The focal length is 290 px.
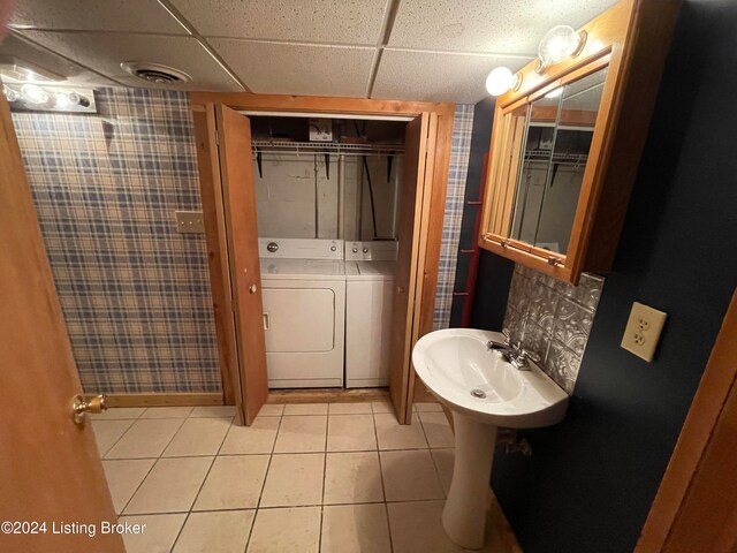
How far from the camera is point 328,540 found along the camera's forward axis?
4.42 feet

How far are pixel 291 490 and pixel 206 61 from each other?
6.80 feet

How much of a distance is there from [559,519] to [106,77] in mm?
2740

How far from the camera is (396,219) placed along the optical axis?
102 inches

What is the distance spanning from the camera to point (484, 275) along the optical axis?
178 centimetres

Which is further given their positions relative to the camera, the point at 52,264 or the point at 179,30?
the point at 52,264

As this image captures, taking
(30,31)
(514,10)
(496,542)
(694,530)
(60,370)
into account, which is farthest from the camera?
(496,542)

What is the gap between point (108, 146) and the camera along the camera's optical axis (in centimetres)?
167

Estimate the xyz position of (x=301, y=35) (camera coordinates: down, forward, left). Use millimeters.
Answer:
(-818, 1000, 228)

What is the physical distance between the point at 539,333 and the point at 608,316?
0.36 metres

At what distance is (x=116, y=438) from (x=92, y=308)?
853 mm

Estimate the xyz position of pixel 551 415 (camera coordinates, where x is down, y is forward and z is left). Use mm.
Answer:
(472, 1003, -621)

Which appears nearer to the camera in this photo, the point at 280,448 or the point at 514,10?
the point at 514,10

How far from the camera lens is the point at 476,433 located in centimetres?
122

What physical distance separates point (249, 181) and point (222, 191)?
0.95 feet

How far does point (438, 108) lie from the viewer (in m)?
1.72

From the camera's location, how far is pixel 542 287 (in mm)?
1216

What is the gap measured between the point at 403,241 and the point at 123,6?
1498 mm

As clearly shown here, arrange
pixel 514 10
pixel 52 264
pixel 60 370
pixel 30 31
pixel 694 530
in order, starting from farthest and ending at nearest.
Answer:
pixel 52 264 > pixel 30 31 > pixel 514 10 > pixel 60 370 > pixel 694 530

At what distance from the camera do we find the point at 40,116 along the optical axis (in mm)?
1607

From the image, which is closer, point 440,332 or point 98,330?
point 440,332

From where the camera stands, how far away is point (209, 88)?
155cm

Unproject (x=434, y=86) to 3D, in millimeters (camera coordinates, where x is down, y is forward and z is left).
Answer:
(-936, 1457, -327)
